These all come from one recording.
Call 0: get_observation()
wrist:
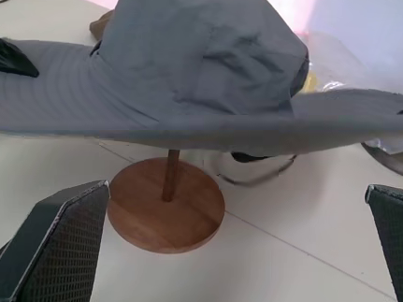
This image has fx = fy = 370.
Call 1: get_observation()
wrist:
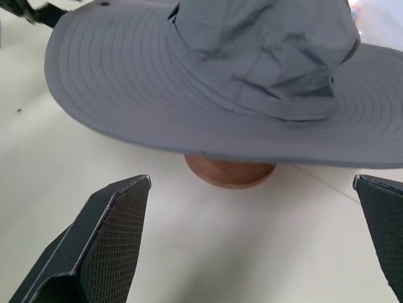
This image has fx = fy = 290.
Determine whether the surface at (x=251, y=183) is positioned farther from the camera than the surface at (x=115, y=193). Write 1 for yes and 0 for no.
1
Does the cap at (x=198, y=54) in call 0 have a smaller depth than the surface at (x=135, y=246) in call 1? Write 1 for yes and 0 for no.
0
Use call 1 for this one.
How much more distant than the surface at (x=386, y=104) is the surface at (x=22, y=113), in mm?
169
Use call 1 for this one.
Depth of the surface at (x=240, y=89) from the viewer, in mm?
198
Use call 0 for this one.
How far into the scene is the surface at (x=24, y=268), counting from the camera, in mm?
59
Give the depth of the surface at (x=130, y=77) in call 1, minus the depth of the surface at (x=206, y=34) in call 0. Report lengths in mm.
-44
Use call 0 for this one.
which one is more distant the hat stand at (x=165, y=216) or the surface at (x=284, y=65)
hat stand at (x=165, y=216)
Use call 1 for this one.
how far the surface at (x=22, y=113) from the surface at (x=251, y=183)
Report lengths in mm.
310
